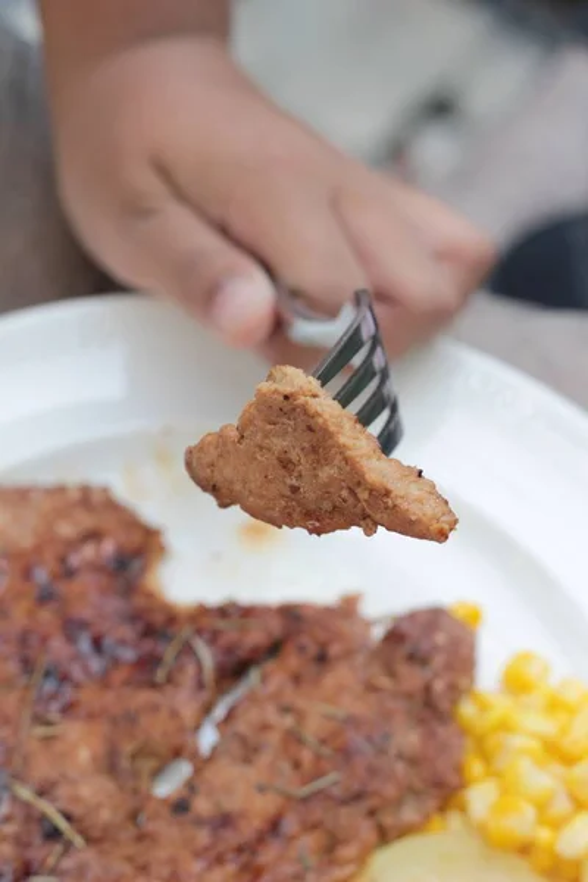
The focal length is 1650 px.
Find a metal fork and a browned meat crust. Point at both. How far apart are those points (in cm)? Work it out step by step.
Metal fork: pixel (362, 362), depth ≈ 27.6 cm
Browned meat crust: pixel (315, 468), depth ≈ 24.3 cm
Gap across the image ≈ 1.9 cm
Depth gap = 27.6 - 24.3 = 3.3 cm
Distance = sqrt(gap across the image^2 + depth gap^2) = sqrt(1.9^2 + 3.3^2) = 3.8 cm
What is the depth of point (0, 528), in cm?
36.7
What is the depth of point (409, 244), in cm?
37.4
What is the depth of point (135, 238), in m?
0.377
